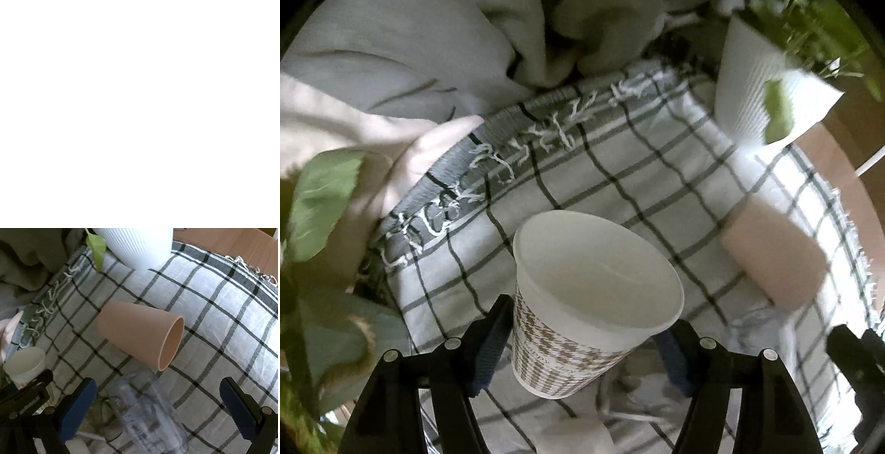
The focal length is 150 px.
Query: Say the depth of the pink cup at <141, 336>. Round it. Reply in plain English.
Result: The depth of the pink cup at <141, 336> is 17 cm.
Query: what depth is the white ribbed plant pot at <138, 233> at
Round it. Reply in plain English.
Result: The white ribbed plant pot at <138, 233> is at a depth of 17 cm.
Query: What's the camera depth reading for the spot at pixel <75, 360>? Round it. Reply in plain English.
Result: Relative to the camera, the spot at pixel <75, 360> sits at a depth of 27 cm.
Query: What's the depth of the spot at pixel <239, 314> in this frame? Round it. Reply in plain English.
Result: Seen from the camera, the spot at pixel <239, 314> lies at a depth of 20 cm.
Query: Which is nearer to the camera, would you say: the spot at pixel <144, 370> or the spot at pixel <62, 301>? Reply in plain English.
Result: In the depth comparison of the spot at pixel <144, 370> and the spot at pixel <62, 301>, the closer one is the spot at pixel <144, 370>.
